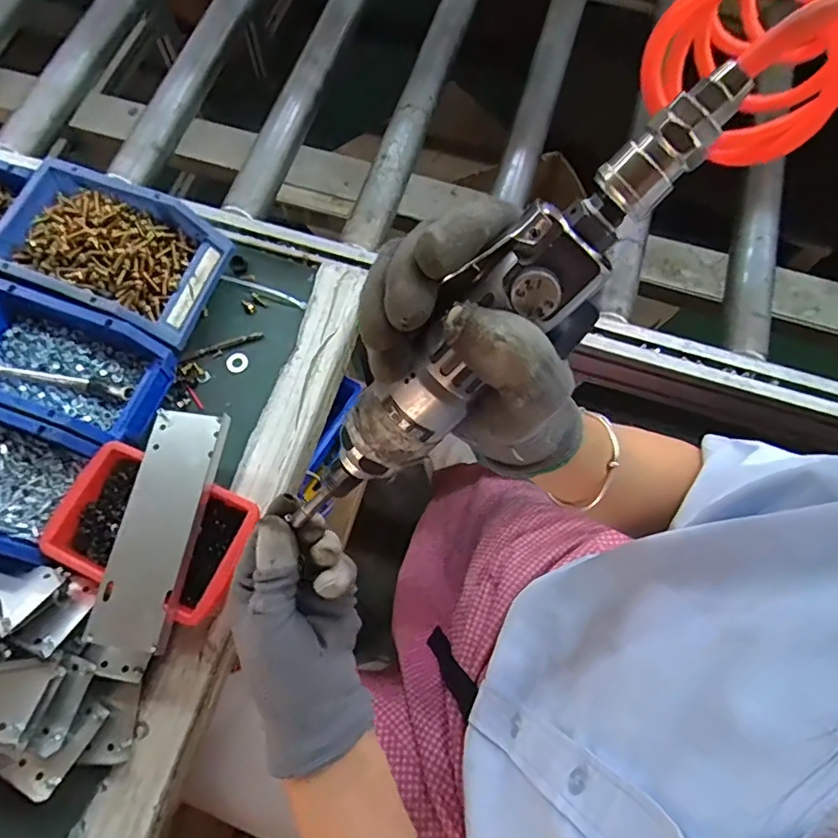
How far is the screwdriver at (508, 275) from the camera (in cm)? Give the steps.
Edge pixels: (738, 63), (296, 525)
Actual span parallel to the image plane ≈ 25.9 cm
Span in the image = √((738 − 296)² + (525 − 63)²) = 639 px
Focal length ≈ 550 px
Distance = focal length × actual span / span in the image = 550 × 25.9 / 639 = 22.3 cm
